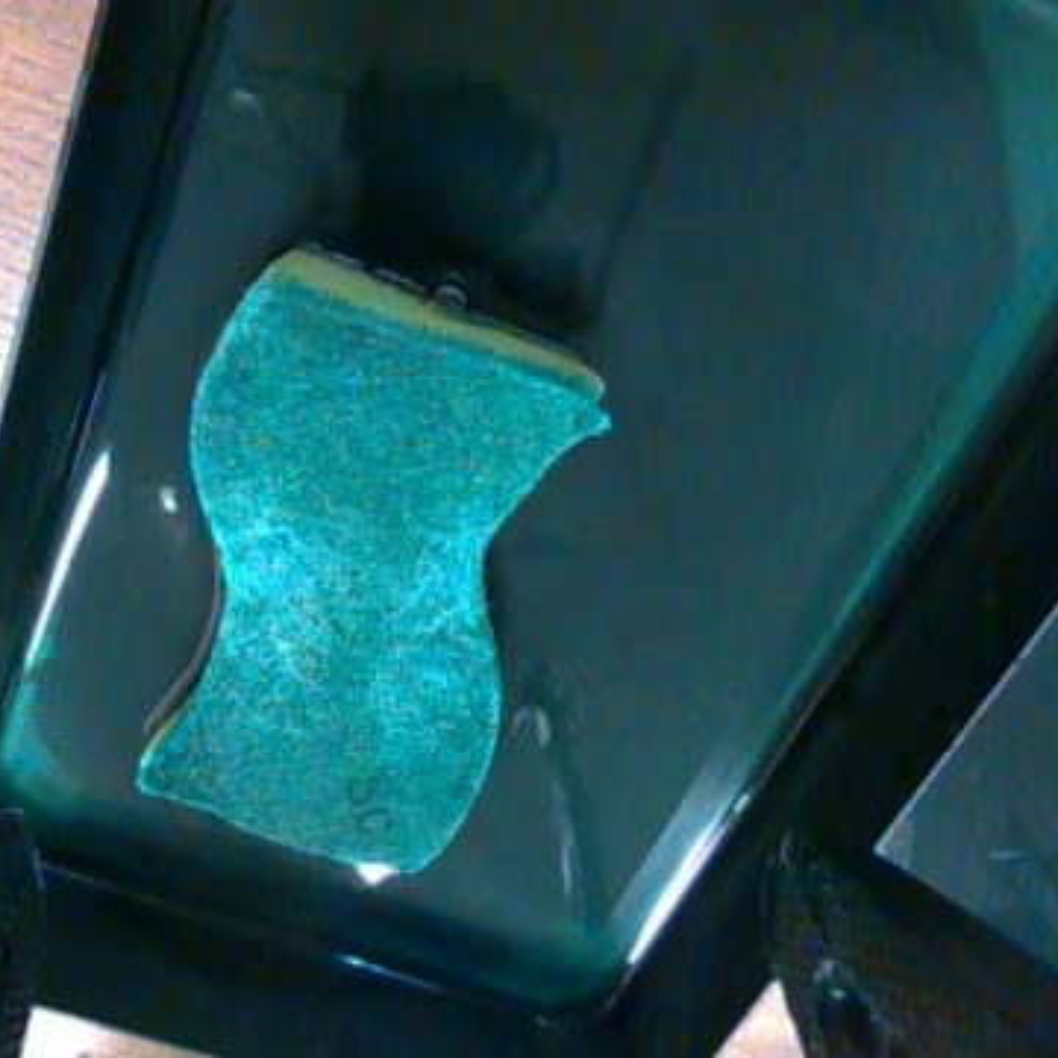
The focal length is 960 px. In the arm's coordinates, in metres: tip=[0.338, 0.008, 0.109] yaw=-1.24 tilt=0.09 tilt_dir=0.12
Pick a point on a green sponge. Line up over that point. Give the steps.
Green sponge: pixel (389, 412)
Going straight down, the gripper lands at: (394, 580)
Offset right in the image ≈ -0.001 m
Offset up in the image ≈ 0.029 m
Image right, in the arm's axes = (cos(yaw), sin(yaw)) = (cos(-1.24), sin(-1.24)) = (0.325, -0.946)
Image up, in the arm's axes = (-sin(yaw), cos(yaw)) = (0.946, 0.325)
Move = offset right * image right + offset up * image up = -0.001 * (0.325, -0.946) + 0.029 * (0.946, 0.325) = (0.027, 0.010) m
Goal = tip + move = (0.338, 0.008) + (0.027, 0.010) = (0.365, 0.018) m
Distance to move = sqrt(0.027^2 + 0.010^2) = 0.029 m
Lined up already (within 0.02 m)? 0.029 >= 0.02, so no
